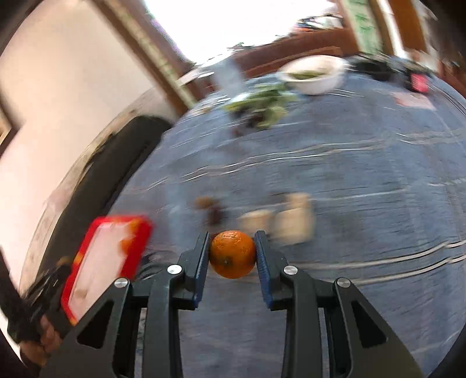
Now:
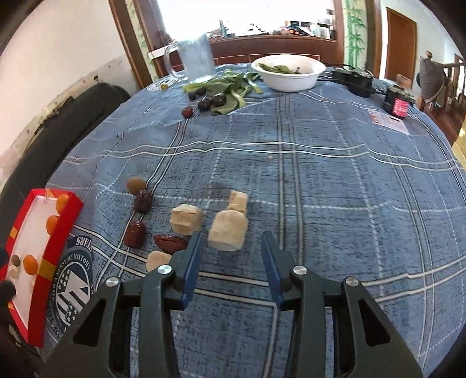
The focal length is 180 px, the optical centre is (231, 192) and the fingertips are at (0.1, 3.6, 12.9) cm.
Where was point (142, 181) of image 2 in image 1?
[208, 198]
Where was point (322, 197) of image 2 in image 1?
[364, 187]
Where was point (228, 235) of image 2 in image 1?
[292, 229]
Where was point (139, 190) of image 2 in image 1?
[207, 206]
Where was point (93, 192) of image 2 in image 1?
[161, 215]
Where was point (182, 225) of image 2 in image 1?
[253, 228]
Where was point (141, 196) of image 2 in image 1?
[212, 211]
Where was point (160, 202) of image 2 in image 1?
[229, 213]
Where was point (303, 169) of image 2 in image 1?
[345, 165]
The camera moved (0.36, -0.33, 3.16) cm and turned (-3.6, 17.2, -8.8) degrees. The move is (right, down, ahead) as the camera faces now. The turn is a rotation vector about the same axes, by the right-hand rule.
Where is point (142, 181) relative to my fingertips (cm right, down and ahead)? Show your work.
In image 1: (208, 198)
Lens distortion: small
Corrected for the turn = (208, 198) rotated by (3.6, -17.2, 8.8) degrees = (149, 178)
Shift in x = 149 − 142 = 7 px, too small to triangulate
Estimated depth ≈ 18.7 cm
Right of the camera ≈ -10.1 cm
Down from the camera ≈ -1.3 cm
Offset = (right, down, depth) − fingertips = (-10.1, -1.3, 18.7) − (0.1, 3.6, 12.9) = (-10.2, -4.9, 5.8) cm
Between the fingers? no
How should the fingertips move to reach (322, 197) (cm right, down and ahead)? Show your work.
In image 1: (364, 187)
Lens distortion: too large to triangulate
Estimated depth ≈ 15.0 cm
Right of the camera ≈ 8.4 cm
Down from the camera ≈ 0.5 cm
Offset = (right, down, depth) − fingertips = (8.4, 0.5, 15.0) − (0.1, 3.6, 12.9) = (8.3, -3.1, 2.1) cm
Between the fingers? no
